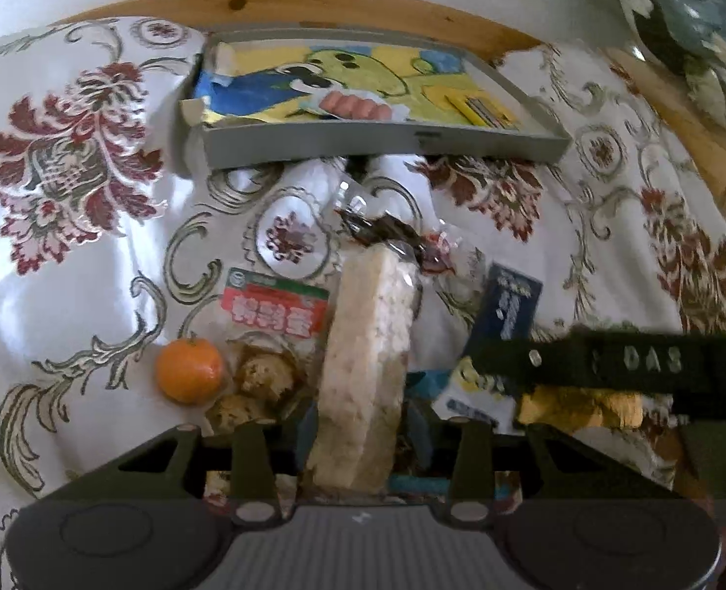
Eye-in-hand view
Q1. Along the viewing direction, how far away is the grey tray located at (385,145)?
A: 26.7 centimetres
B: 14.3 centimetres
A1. A: 26.7 centimetres

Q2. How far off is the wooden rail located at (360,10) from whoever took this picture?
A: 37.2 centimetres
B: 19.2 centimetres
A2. A: 37.2 centimetres

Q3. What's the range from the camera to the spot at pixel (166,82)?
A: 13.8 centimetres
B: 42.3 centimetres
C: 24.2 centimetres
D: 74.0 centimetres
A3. C: 24.2 centimetres

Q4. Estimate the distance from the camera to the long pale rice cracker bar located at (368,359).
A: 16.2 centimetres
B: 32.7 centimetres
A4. A: 16.2 centimetres

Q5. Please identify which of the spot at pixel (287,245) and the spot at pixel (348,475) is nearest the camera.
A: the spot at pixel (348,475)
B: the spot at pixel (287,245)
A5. A: the spot at pixel (348,475)

